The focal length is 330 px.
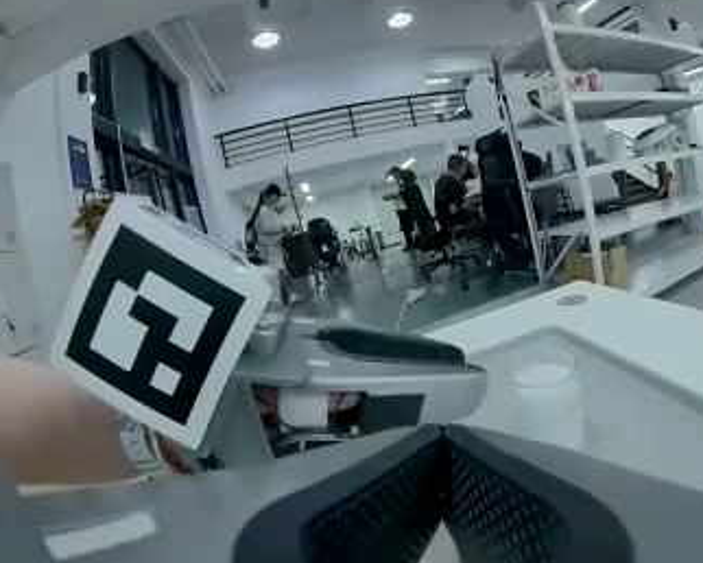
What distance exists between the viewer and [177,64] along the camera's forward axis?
543.1cm

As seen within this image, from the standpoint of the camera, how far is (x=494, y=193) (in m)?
2.180

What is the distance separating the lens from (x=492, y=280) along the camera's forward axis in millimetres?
2427

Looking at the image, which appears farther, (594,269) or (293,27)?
(293,27)

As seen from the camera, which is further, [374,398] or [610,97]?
[610,97]

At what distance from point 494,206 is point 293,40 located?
6.522 meters

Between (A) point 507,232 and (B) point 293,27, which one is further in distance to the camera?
(B) point 293,27

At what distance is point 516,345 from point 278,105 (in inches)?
314.09

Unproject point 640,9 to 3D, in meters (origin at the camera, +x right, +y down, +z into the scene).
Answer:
(2.435, -2.613, 1.723)

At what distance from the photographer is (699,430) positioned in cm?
13.5

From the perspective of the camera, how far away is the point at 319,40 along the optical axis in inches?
252.18

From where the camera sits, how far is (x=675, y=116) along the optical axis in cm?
176.2

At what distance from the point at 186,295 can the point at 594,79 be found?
219.4 cm

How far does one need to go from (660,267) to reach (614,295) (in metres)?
2.103

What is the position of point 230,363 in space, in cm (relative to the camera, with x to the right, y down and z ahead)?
(-4.3, 2.8, 11.6)

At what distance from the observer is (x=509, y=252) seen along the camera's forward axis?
2327 mm

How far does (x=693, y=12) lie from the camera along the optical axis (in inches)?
64.70
